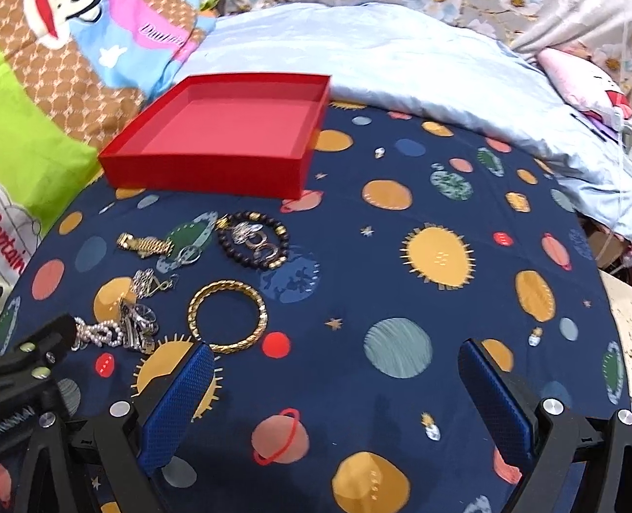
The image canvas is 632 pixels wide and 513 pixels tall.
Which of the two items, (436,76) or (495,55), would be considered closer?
(436,76)

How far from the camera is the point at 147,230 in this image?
0.859 feet

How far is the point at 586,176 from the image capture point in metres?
0.396

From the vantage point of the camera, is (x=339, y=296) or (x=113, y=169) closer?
(x=339, y=296)

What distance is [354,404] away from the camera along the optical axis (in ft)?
0.592

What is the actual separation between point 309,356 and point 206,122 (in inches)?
13.92

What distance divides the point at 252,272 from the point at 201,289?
43 millimetres

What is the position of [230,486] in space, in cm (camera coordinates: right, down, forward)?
(-5.5, 14.0, 14.0)

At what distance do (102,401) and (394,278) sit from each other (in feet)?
0.826

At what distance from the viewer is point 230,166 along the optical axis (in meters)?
0.262

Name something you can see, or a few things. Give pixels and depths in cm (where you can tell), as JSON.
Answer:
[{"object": "gold watch band", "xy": [145, 242]}, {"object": "empty red box", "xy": [222, 137], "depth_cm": 36.2}, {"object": "cartoon monkey quilt", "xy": [17, 93]}, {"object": "gold bangle", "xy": [227, 317]}, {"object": "dark bead bracelet", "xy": [253, 241]}, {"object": "navy planet-print cloth", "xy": [433, 313], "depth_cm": 22.3}]

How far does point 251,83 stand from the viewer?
412 mm

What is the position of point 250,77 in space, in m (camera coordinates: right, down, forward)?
(-0.105, -0.277, 0.404)

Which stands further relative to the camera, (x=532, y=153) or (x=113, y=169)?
(x=532, y=153)

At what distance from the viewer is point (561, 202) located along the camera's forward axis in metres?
0.337

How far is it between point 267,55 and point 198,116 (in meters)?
0.204

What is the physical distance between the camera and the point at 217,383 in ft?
0.607

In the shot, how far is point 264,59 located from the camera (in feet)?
1.526
